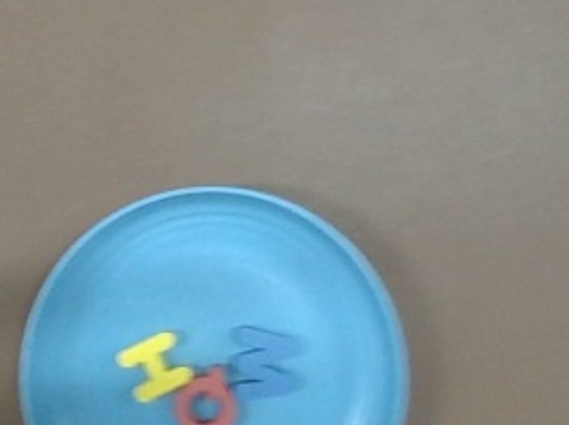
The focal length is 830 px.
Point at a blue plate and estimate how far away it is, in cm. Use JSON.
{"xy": [213, 357], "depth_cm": 44.3}
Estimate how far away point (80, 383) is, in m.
0.442
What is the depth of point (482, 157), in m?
0.447
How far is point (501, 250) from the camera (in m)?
0.444
